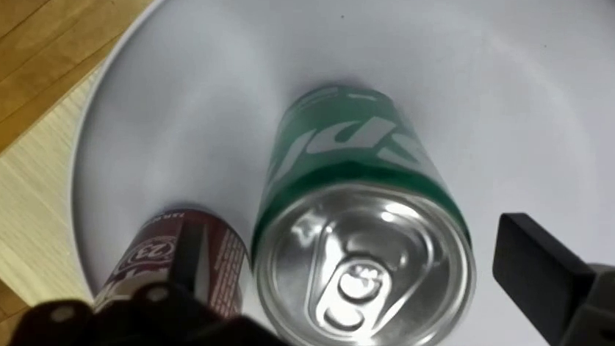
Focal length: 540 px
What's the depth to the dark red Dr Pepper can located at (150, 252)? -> 205 mm
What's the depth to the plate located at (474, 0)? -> 210 mm
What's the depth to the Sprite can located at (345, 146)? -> 144 mm
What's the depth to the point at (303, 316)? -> 139 mm
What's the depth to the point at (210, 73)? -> 219 mm
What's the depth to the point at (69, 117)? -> 230 mm
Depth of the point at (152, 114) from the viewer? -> 224 mm
